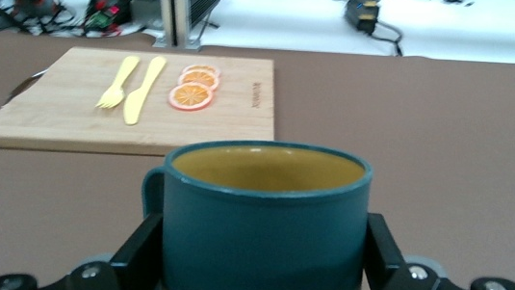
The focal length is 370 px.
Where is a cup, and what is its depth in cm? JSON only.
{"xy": [265, 217], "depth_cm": 10.3}
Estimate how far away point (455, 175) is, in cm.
43.0
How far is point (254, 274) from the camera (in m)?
0.104
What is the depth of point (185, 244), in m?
0.111
